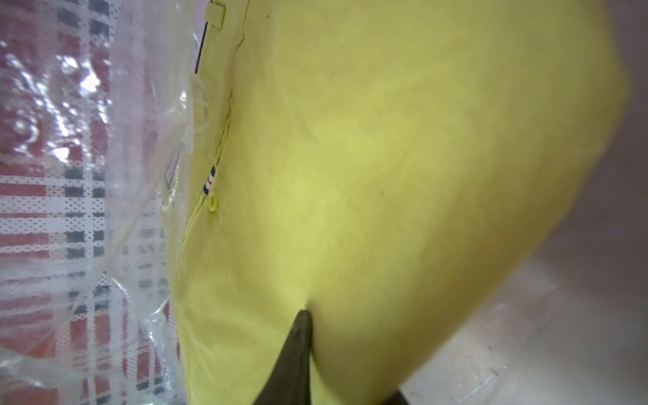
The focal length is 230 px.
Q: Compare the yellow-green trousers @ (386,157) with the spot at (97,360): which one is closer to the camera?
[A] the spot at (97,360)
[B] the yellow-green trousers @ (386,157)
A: [B]
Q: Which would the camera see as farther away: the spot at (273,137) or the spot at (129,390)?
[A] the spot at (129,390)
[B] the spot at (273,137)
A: [A]
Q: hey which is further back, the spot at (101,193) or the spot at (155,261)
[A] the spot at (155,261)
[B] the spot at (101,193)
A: [A]
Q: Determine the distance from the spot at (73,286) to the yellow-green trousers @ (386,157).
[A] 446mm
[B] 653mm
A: [B]
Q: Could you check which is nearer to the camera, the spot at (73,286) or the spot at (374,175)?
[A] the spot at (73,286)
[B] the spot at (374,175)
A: [B]
